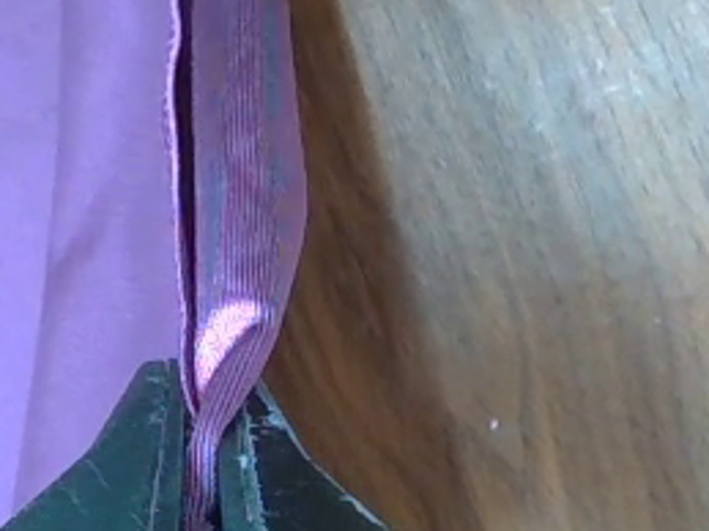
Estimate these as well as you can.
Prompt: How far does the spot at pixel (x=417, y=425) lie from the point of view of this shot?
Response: around 9.1 inches

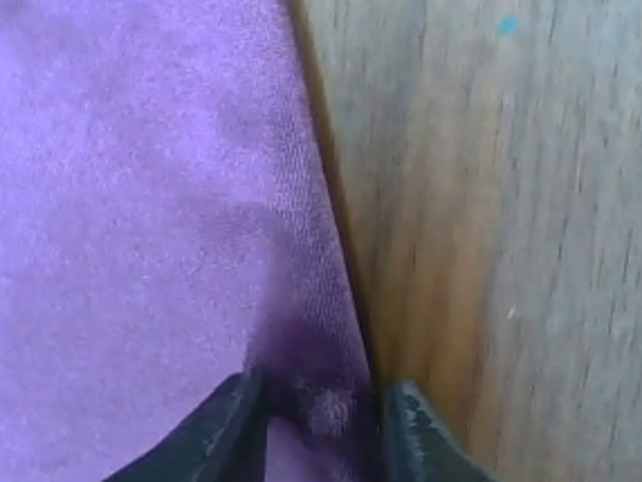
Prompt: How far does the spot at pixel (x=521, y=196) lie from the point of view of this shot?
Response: around 5.6 inches

